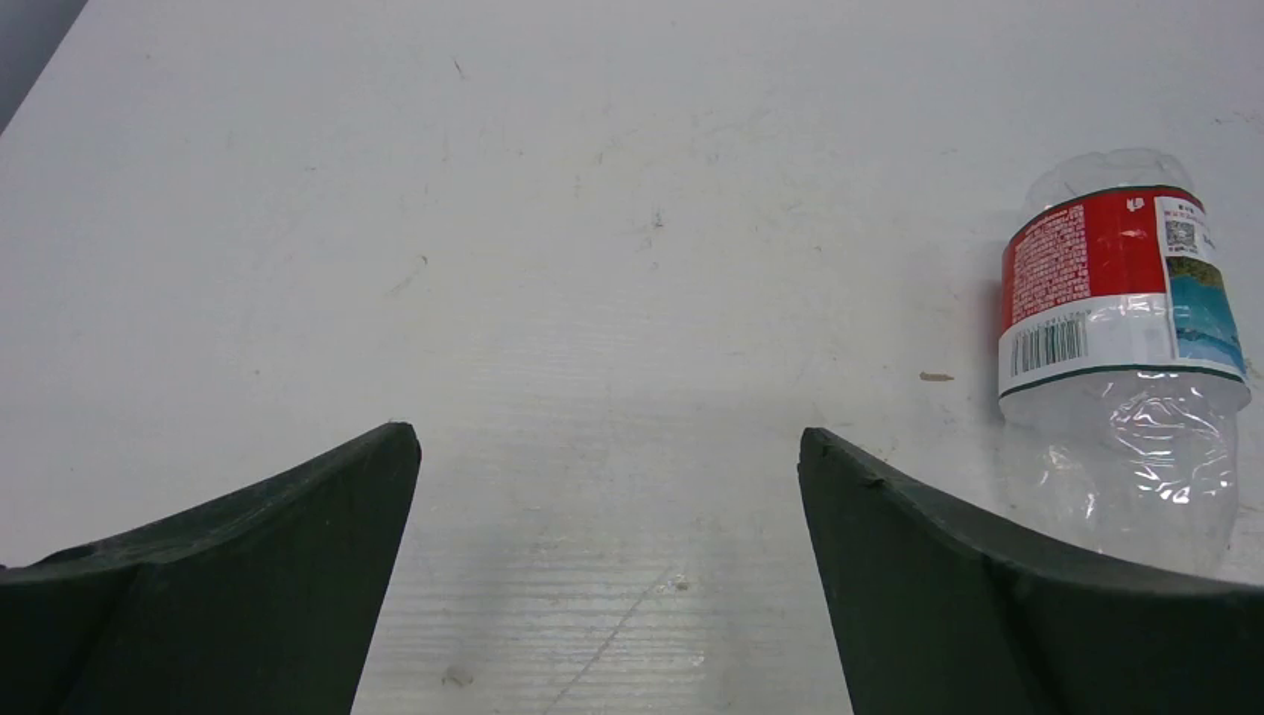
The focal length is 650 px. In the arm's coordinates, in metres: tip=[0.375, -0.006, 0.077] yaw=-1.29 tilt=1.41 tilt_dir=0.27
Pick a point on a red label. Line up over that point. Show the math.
Red label: at (1081, 253)
Where the gripper would land: (602, 526)
Gap right in the image ≈ 0.153 m
Gap up in the image ≈ 0.078 m
Image right, in the arm's axes = (cos(yaw), sin(yaw)) = (cos(-1.29), sin(-1.29)) = (0.277, -0.961)
Image up, in the arm's axes = (-sin(yaw), cos(yaw)) = (0.961, 0.277)
Move = gap right * image right + gap up * image up = 0.153 * (0.277, -0.961) + 0.078 * (0.961, 0.277) = (0.117, -0.125) m
Goal = tip + move = (0.375, -0.006) + (0.117, -0.125) = (0.492, -0.131) m
Length of the move = sqrt(0.117^2 + (-0.125)^2) = 0.171 m
Lined up before moving (within 0.02 m)? 0.171 >= 0.02, so no
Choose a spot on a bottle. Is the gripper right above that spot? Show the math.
Bottle: at (1121, 371)
Where the gripper would land: (602, 526)
Gap right in the image ≈ 0.151 m
Gap up in the image ≈ 0.034 m
Image right, in the arm's axes = (cos(yaw), sin(yaw)) = (cos(-1.29), sin(-1.29)) = (0.277, -0.961)
Image up, in the arm's axes = (-sin(yaw), cos(yaw)) = (0.961, 0.277)
Move = gap right * image right + gap up * image up = 0.151 * (0.277, -0.961) + 0.034 * (0.961, 0.277) = (0.075, -0.136) m
Goal = tip + move = (0.375, -0.006) + (0.075, -0.136) = (0.450, -0.142) m
Length of the move = sqrt(0.075^2 + (-0.136)^2) = 0.155 m
Lined up (within 0.02 m)? 0.155 >= 0.02, so no
